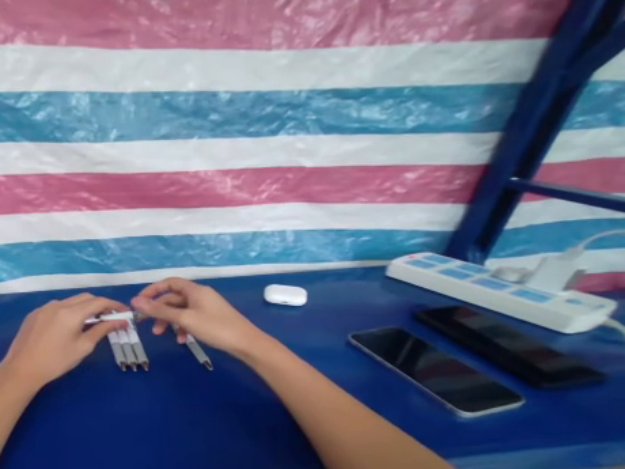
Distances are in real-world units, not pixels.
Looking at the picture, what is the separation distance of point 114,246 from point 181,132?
22.9cm

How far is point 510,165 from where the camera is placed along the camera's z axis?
31.01 inches

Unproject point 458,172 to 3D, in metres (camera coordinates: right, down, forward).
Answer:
(0.187, -0.111, 0.801)

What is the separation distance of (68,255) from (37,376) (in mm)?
317

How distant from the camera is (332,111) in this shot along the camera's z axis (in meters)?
0.686

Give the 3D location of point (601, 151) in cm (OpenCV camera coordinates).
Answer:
(36.5, -14.0, 87.5)

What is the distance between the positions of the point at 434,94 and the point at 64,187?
507 mm

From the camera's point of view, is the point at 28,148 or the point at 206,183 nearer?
the point at 28,148

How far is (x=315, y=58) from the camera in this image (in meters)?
0.646

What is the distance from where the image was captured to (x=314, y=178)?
2.415ft

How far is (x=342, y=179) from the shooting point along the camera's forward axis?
0.754 m

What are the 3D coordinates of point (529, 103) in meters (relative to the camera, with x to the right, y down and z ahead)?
(0.238, -0.206, 0.746)

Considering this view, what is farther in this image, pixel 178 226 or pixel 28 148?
pixel 178 226

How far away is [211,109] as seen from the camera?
1.995 ft

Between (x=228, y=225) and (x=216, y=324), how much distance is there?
1.130 feet

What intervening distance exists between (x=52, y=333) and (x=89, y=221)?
295 millimetres

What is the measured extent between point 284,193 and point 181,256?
0.200 meters

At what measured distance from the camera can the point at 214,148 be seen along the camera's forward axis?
24.86 inches

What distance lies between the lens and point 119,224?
594 mm

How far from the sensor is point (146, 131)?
565mm
